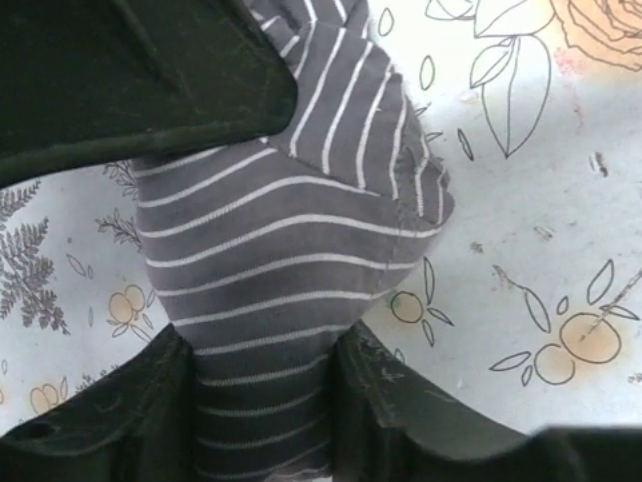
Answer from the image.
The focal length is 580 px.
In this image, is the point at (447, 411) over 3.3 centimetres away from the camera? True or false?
true
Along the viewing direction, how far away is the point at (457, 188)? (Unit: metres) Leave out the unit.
0.138
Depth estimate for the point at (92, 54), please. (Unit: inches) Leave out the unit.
3.2
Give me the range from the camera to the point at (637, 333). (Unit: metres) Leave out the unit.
0.130
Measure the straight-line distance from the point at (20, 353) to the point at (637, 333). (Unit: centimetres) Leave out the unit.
19.8
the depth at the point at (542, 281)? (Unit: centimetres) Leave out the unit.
13.5
